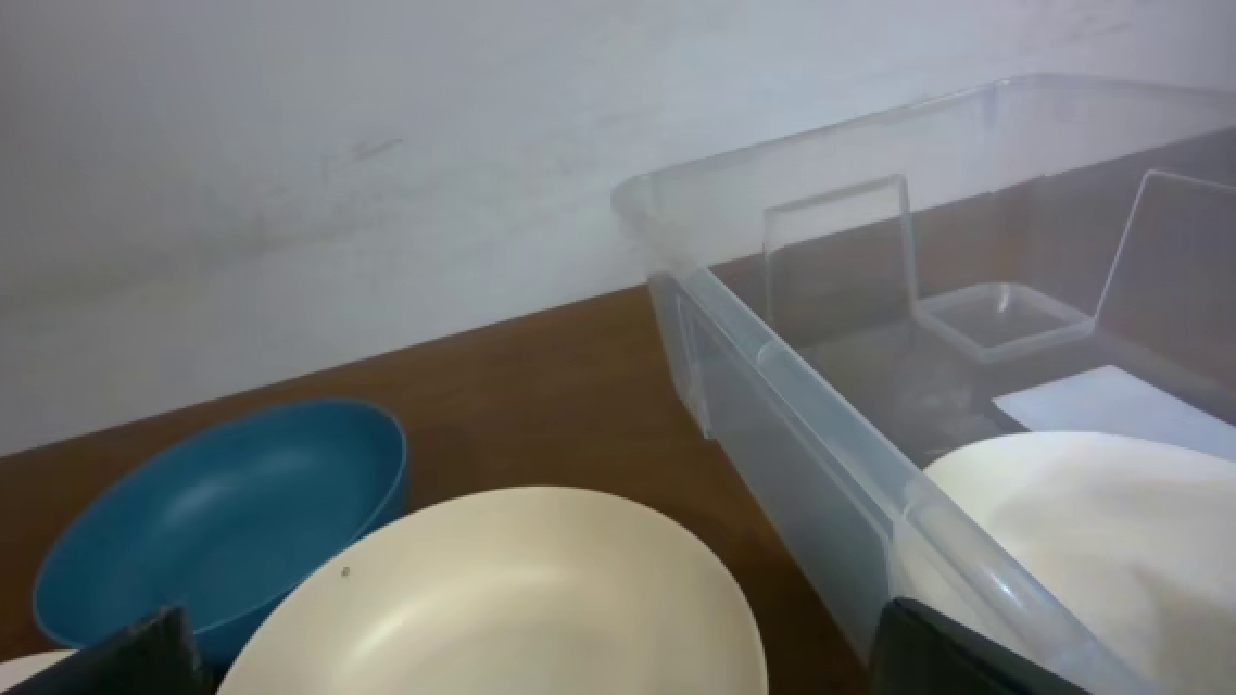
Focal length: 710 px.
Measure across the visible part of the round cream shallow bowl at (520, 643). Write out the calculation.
Actual size: about 19.5 cm
Opposite edges: (255, 634), (757, 634)
Size in the image = 757 - 255 = 502 px
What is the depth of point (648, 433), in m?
0.435
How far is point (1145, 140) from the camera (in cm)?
36.2
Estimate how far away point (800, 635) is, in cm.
28.9
